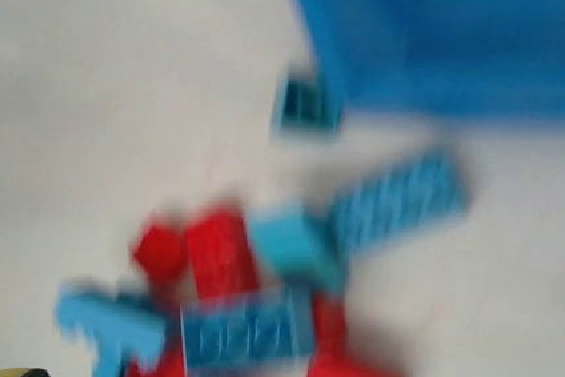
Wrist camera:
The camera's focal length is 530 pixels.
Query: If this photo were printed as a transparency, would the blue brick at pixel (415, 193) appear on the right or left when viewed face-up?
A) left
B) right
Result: B
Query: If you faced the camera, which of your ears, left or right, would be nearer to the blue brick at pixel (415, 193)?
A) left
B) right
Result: A
